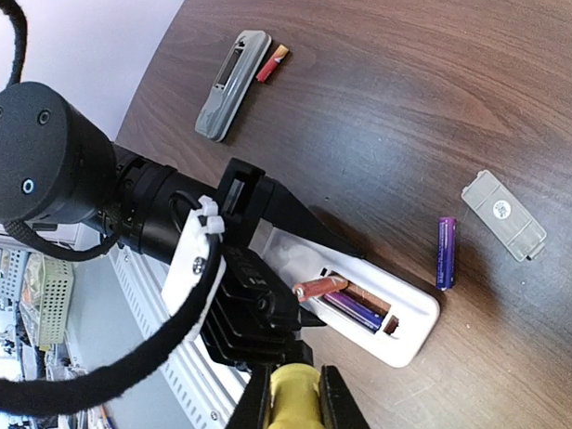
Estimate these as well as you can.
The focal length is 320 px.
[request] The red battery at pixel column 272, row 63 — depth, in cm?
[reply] 29.2
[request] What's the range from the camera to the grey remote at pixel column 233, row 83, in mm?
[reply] 308
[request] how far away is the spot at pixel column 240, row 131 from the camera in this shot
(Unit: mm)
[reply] 318
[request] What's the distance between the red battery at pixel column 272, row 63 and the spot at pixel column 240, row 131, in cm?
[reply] 7.8
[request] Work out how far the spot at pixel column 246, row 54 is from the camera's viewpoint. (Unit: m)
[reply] 0.301
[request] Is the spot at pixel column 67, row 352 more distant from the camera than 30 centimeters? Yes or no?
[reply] Yes.
